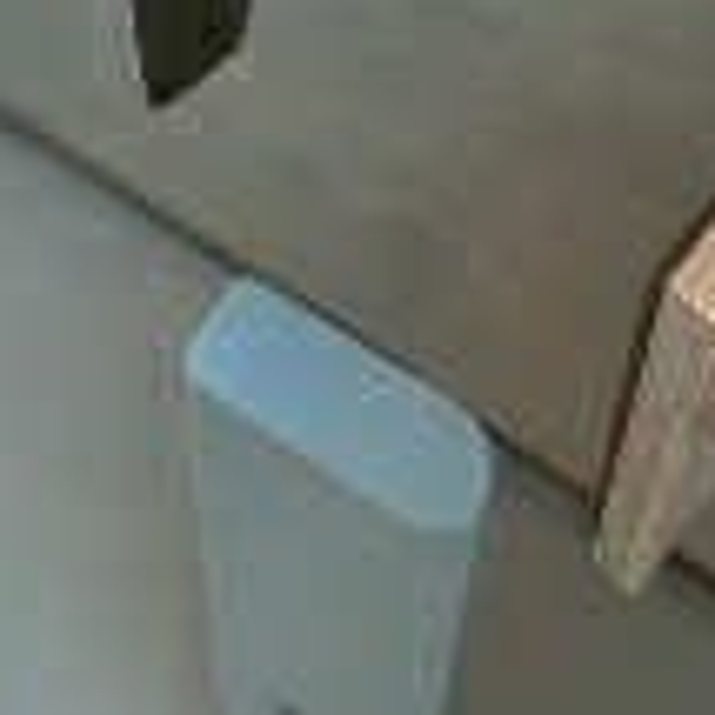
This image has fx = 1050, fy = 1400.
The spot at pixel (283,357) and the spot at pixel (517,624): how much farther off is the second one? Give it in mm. 147 millimetres farther.
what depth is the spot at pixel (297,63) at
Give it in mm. Its depth is about 365 millimetres.
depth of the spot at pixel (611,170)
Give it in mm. 329 millimetres or so.
